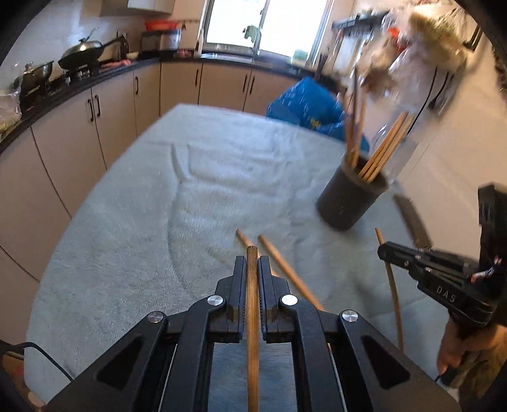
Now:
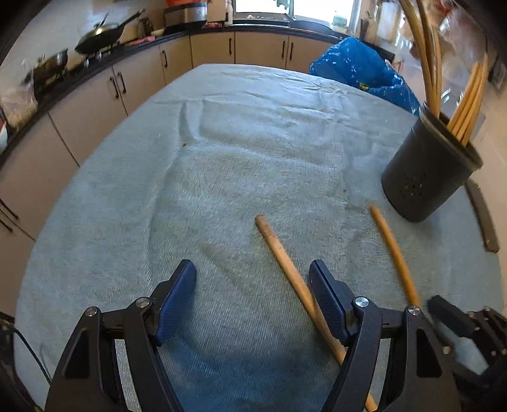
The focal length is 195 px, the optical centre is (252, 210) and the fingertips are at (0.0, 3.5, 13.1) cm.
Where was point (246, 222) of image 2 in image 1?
[230, 233]
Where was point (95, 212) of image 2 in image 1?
[117, 227]
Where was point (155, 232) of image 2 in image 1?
[171, 241]
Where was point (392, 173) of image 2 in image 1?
[322, 201]
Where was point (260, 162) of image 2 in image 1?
[235, 196]
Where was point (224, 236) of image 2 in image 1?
[218, 242]
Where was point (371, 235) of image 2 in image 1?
[308, 240]
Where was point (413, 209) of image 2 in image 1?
[340, 222]
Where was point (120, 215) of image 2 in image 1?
[140, 230]
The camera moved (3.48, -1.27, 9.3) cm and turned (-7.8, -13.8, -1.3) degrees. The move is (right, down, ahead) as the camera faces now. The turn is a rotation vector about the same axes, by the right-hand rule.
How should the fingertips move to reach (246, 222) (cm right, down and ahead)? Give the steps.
Match in image 1: (230, 233)
Lens distortion: small
Without the rotation = (230, 233) rotated by (7.8, 13.8, 1.3) degrees = (277, 206)
Shift in x = 277 - 246 = 31 px
Pixels from centre = 277 - 252 = 25 px
Depth = (focal length * move right - pixels from centre * move ahead) / shift = (195 * 3.48 - 25 * 9.3) / 31 = (678.6 - 232.5) / 31 = 446.1 / 31 = 14.4 cm
Right of the camera = (x - centre x) * depth / focal length = (246 - 252) * 14.4 / 195 = -0.4 cm
Down from the camera = (y - centre y) * depth / focal length = (222 - 210) * 14.4 / 195 = 0.9 cm
Offset = (right, down, depth) - fingertips = (-0.4, 0.9, 14.4) - (0.0, 3.5, 13.1) = (-0.4, -2.6, 1.3) cm
If I closed now, would that point be between the fingertips? no
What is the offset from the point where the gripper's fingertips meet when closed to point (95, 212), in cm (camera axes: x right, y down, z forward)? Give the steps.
Match in image 1: (117, 227)
Lens distortion: too large to triangulate
Depth ≈ 14.0 cm
Right of the camera ≈ -14.9 cm
Down from the camera ≈ 0.1 cm
Offset = (right, down, depth) - fingertips = (-14.9, 0.1, 14.0) - (0.0, 3.5, 13.1) = (-14.9, -3.4, 0.9) cm
If I closed now, would that point be between the fingertips? no
